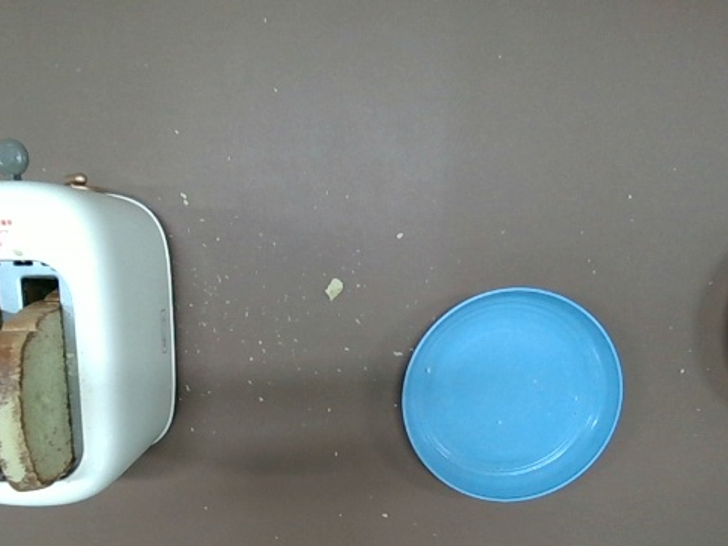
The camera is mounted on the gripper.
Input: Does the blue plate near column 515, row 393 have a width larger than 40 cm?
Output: No
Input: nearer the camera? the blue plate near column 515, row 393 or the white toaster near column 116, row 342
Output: white toaster
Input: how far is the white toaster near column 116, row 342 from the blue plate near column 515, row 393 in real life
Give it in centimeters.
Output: 35.4
